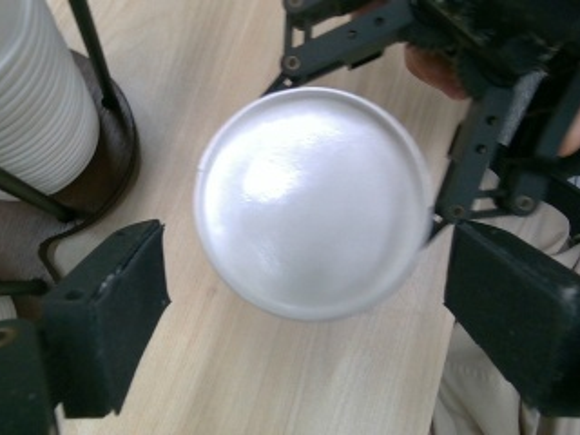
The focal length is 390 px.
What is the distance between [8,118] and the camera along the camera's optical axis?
122 mm

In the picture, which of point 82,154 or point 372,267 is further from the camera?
point 82,154

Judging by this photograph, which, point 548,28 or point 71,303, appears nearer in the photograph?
point 71,303

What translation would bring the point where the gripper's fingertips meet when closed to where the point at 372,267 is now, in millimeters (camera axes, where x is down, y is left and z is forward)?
(10, -25, 26)

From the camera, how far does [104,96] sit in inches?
7.71

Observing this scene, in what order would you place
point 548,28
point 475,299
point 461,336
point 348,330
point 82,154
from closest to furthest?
point 475,299 < point 548,28 < point 82,154 < point 348,330 < point 461,336

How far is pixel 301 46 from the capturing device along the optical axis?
0.15m

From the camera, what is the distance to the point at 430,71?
0.562 feet

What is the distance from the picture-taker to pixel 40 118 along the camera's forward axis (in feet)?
0.45

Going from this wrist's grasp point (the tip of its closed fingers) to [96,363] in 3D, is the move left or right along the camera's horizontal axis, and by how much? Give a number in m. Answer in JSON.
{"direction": "left", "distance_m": 0.035}

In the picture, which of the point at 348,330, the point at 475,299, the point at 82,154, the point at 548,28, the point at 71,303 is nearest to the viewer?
the point at 71,303

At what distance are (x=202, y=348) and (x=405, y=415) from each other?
5.00 inches

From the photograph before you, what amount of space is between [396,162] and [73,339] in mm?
116

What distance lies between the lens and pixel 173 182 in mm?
220

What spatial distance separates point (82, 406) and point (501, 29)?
16.2 centimetres

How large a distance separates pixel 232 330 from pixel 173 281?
0.04m

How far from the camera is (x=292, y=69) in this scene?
0.495 ft

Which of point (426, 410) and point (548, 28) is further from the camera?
point (426, 410)

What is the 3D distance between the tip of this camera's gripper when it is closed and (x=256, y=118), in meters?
0.05

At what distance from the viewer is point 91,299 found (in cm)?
6.1

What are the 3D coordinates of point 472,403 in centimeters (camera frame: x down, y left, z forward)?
(14.6, -14.3, 31.6)

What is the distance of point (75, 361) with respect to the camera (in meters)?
0.06

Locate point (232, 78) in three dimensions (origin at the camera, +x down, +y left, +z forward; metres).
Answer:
(-0.086, 0.036, 0.241)

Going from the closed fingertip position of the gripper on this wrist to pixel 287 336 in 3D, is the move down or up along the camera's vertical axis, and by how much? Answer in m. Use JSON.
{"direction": "down", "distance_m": 0.060}

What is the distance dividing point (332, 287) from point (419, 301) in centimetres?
13.3

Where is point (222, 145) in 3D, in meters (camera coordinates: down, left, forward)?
(-0.026, 0.025, 0.141)

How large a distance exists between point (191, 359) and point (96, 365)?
156 millimetres
